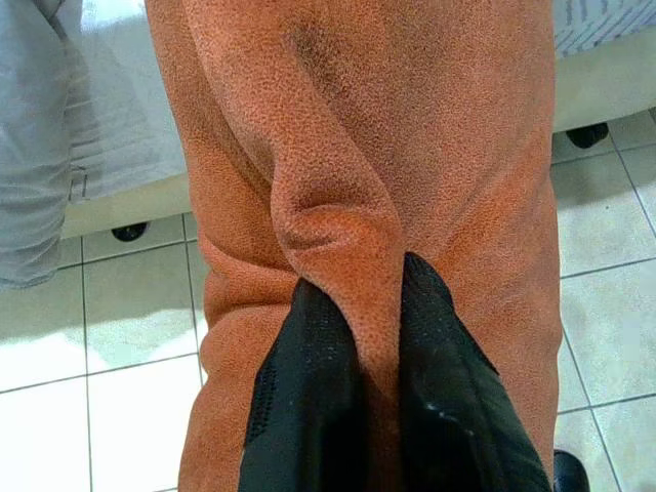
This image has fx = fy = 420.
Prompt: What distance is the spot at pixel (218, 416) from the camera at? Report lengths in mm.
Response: 104 mm

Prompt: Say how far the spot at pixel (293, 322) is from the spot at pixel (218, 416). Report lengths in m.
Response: 0.054 m

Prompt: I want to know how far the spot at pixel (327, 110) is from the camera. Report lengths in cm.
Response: 7.7 cm

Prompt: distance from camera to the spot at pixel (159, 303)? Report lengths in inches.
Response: 27.3 in

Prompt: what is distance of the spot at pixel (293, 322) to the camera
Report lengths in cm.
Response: 6.6 cm

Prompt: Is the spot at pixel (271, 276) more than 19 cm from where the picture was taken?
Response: no

